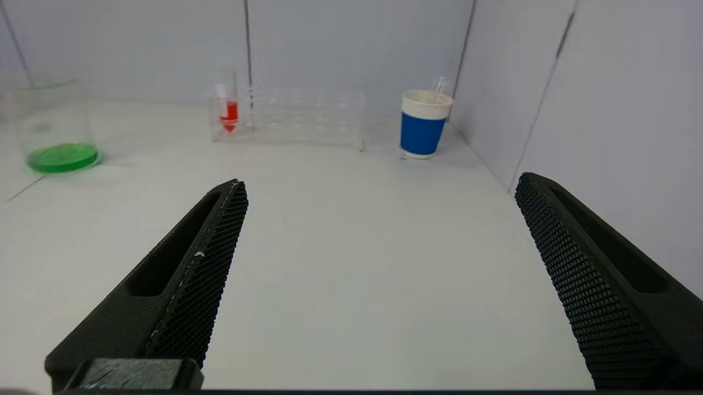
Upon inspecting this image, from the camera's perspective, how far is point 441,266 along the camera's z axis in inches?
13.95

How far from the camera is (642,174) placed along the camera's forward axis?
29.3cm

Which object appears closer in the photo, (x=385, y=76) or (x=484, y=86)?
(x=484, y=86)

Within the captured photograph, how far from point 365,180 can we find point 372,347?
26.3 cm

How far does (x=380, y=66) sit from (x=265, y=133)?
0.266 metres

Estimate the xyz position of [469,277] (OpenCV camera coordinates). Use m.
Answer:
(0.111, 0.073, 0.344)

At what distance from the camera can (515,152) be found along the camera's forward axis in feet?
1.596

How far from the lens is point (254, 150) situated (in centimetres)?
54.3

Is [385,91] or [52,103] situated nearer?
[52,103]

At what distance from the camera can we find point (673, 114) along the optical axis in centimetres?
27.1

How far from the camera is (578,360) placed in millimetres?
273

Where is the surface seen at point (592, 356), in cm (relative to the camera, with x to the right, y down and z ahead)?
(5.7, 3.7, 8.4)

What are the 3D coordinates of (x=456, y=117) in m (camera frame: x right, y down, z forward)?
(0.202, -0.168, 0.705)

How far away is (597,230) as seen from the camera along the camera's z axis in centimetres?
9.4

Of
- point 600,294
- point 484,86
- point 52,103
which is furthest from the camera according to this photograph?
point 484,86

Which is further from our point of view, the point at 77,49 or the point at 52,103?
the point at 77,49

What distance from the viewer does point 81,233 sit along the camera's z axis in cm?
34.9

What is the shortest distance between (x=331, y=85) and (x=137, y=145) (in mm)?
353

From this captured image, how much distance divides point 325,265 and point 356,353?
0.098 m

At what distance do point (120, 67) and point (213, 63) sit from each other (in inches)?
6.84

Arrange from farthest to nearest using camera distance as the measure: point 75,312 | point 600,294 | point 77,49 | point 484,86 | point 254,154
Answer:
point 77,49
point 484,86
point 254,154
point 75,312
point 600,294

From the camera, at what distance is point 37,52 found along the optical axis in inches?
24.98

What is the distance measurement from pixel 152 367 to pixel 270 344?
21.8 centimetres
